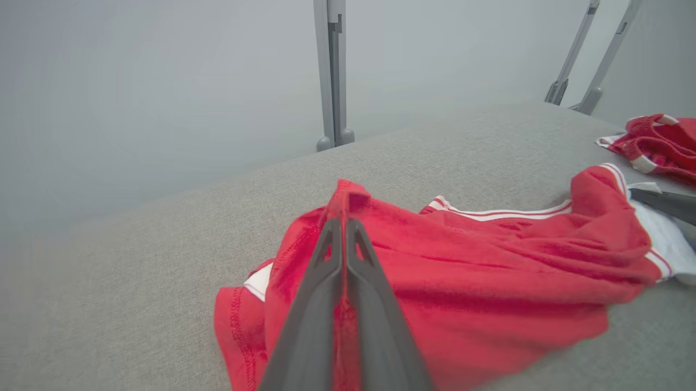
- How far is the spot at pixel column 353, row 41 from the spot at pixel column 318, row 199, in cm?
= 48.5
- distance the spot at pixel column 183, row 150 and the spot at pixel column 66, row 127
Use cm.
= 18.4
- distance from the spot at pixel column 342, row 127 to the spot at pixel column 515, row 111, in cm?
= 41.1
